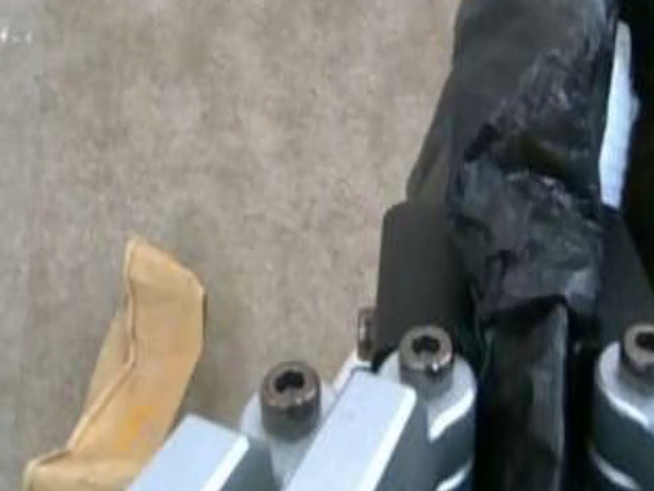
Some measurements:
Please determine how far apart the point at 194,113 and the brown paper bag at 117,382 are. 273 mm.
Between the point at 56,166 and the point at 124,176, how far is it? 64 mm.
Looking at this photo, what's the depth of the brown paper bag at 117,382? 556 mm.
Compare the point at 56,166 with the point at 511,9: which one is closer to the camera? The point at 511,9.
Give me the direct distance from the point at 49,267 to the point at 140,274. 130 mm.
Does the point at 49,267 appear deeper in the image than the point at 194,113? No.
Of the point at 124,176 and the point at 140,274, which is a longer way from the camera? The point at 124,176.
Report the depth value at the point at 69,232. 673 mm.
